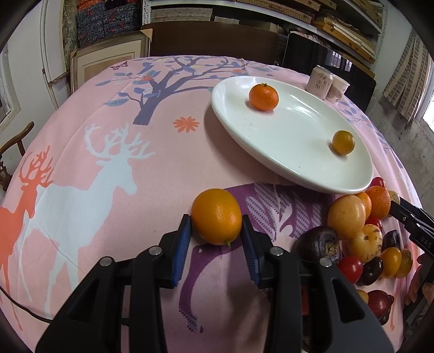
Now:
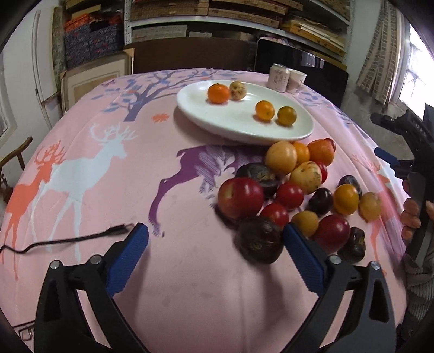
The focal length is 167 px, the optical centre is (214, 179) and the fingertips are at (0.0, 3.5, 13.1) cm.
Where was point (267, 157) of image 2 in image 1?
[334, 216]
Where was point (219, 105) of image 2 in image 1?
[264, 113]
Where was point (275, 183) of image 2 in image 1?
[337, 255]
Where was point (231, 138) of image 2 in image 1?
[290, 178]
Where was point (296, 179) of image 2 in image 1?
[359, 250]
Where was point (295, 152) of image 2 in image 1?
[366, 217]
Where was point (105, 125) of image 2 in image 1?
[108, 127]
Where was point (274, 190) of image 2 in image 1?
[337, 267]
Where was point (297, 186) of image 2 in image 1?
[358, 260]
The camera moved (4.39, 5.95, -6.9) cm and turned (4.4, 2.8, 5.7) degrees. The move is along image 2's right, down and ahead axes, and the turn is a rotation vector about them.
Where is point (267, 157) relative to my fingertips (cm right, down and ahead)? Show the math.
Same point in image 1: (334, 216)
Lens distortion: too large to triangulate
Depth by eye ≈ 19.4 cm
Right of the camera ≈ 6.4 cm
Down from the camera ≈ -2.7 cm
From the fingertips = (right, down, depth) − fingertips = (6.4, -2.7, 19.4) − (0.0, 3.5, 13.1) = (6.4, -6.2, 6.3) cm
Between the fingers? no
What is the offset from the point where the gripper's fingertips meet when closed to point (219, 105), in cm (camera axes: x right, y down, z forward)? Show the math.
Same point in image 1: (264, 113)
Lens distortion: too large to triangulate
Depth by eye ≈ 30.8 cm
Right of the camera ≈ 1.1 cm
Down from the camera ≈ -14.6 cm
From the fingertips = (right, down, depth) − fingertips = (1.1, -14.6, 30.8) − (0.0, 3.5, 13.1) = (1.1, -18.1, 17.7) cm
Between the fingers? no
